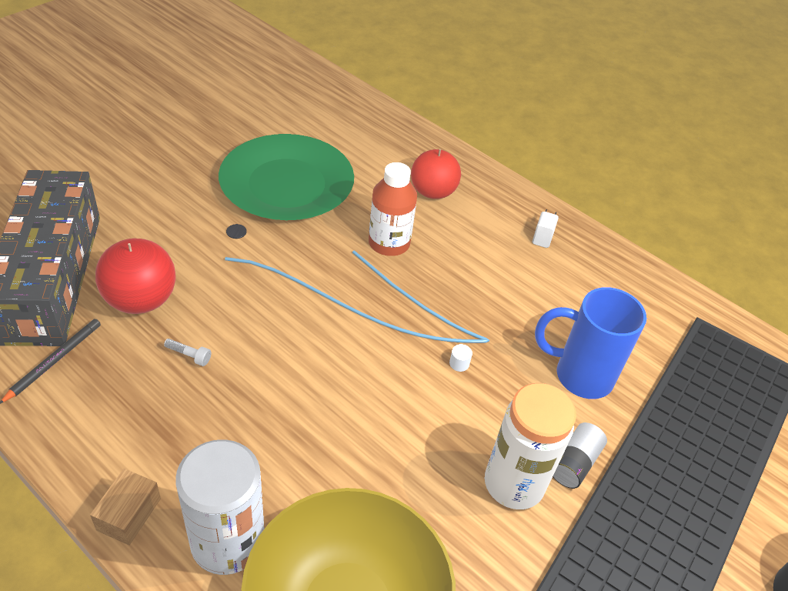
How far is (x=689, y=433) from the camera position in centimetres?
82.4

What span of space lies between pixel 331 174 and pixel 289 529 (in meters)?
0.519

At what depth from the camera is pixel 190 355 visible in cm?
84.2

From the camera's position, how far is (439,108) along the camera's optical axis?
2.269 meters

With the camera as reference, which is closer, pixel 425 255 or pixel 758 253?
pixel 425 255

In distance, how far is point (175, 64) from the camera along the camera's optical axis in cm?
122.3

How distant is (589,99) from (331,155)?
150.1cm

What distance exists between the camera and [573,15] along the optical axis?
271.2 cm

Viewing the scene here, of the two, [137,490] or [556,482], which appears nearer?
[137,490]

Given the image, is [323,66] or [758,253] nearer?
[323,66]

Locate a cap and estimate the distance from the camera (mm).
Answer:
(460,358), 859 mm

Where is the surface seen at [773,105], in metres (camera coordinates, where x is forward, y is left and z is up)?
(2.444, -1.167, 0.585)

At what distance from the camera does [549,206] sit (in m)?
1.075

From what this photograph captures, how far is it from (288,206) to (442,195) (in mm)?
201

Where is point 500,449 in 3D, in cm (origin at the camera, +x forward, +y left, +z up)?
(72.0, -9.7, -14.0)

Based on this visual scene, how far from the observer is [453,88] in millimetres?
2345

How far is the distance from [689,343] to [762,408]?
0.104m

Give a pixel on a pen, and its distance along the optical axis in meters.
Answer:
(51, 360), 0.823 meters

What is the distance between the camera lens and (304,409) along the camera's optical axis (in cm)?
82.1
